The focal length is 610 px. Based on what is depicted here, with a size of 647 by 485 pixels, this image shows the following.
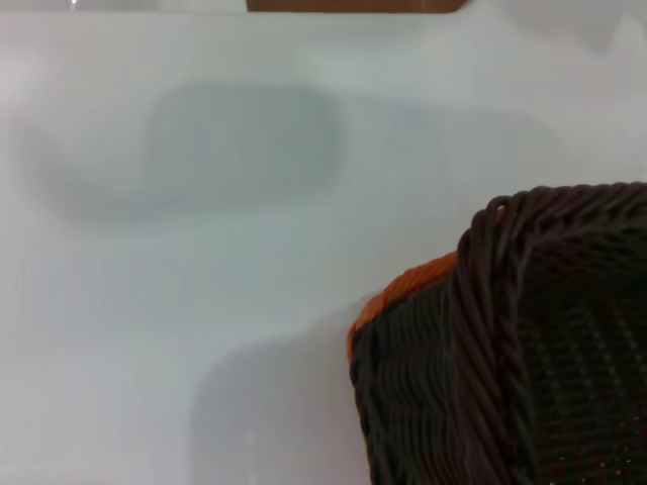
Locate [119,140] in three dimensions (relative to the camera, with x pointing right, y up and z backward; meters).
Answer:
(-0.111, 0.054, -0.324)

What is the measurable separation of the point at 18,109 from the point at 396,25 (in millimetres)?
231

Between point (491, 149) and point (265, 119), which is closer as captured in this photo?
point (265, 119)

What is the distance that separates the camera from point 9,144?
30.2cm

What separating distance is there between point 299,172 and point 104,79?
118mm

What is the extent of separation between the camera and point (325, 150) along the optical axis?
1.234ft

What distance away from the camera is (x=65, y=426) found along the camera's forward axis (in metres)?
0.311

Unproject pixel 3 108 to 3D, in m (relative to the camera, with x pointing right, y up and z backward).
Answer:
(-0.159, 0.066, -0.301)

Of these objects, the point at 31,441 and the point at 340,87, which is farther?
the point at 340,87

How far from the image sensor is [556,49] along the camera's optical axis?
0.461 meters

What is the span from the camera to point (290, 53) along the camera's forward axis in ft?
1.205

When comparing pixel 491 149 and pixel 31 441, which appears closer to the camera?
pixel 31 441

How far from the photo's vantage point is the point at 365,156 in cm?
38.8

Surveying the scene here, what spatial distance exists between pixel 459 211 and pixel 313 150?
4.50 inches

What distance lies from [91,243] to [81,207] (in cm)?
1.9

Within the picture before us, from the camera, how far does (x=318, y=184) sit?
37.4 centimetres

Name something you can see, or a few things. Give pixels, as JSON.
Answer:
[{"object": "orange basket", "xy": [404, 289]}, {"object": "brown basket", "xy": [526, 345]}]

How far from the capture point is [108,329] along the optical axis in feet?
1.052
